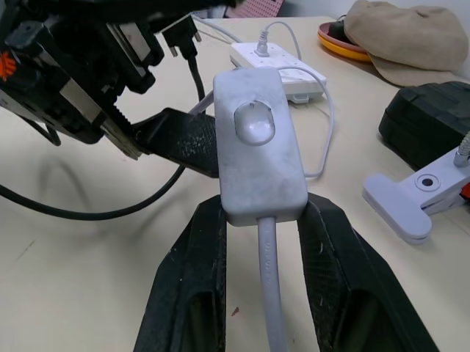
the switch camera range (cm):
9
